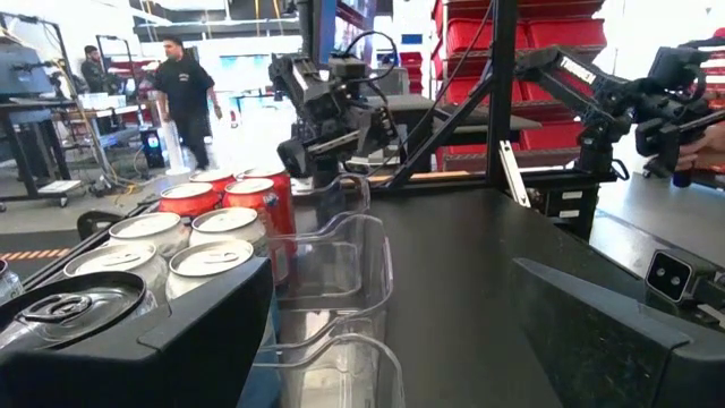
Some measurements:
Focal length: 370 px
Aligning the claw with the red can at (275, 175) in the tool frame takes 126 mm to the left and 66 mm down.
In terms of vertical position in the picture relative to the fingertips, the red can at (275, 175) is further up.
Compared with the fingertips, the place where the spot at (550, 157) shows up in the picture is higher.
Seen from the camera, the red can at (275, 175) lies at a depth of 470 mm.
